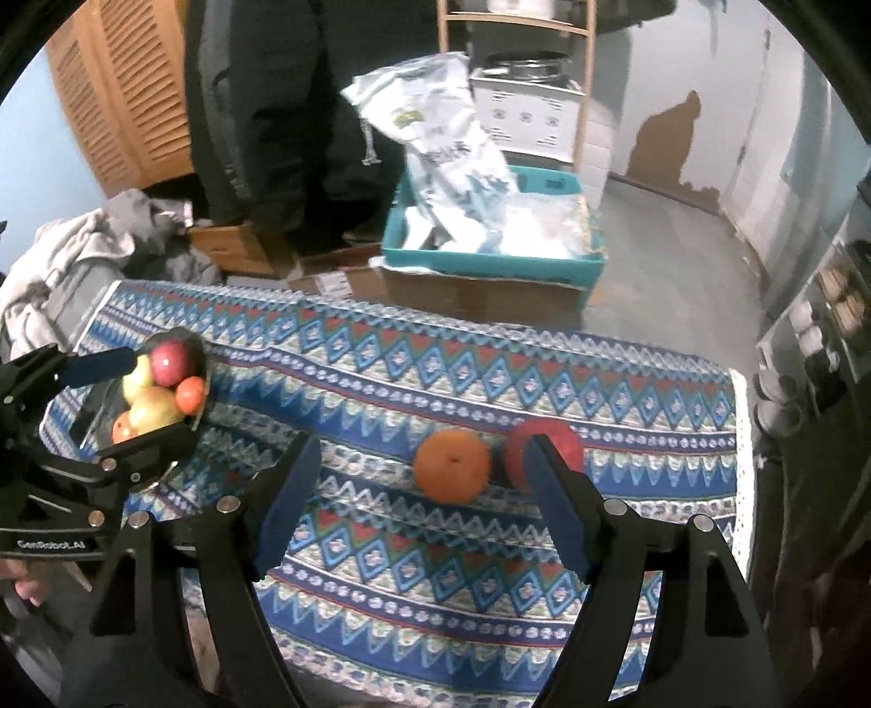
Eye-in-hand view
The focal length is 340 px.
For the teal bin @ (582, 271) versus the orange @ (452, 463) in the camera frame, the vertical direction is up.
From the camera's view, relative to the patterned cloth @ (403, 598), the teal bin @ (582, 271) is on the right.
In the frame, the patterned cloth @ (403, 598) relative to the red apple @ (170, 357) is on the right.
The side of the image the red apple must move toward to reach the orange @ (452, 463) is the right.
The way the red apple must go, vertically in the frame, to land at the patterned cloth @ (403, 598) is down.
the depth move for the patterned cloth @ (403, 598) to reach the teal bin @ (582, 271), relative to the camera, is farther
Distance to the camera of the teal bin @ (582, 271), compared with the orange @ (452, 463): farther.
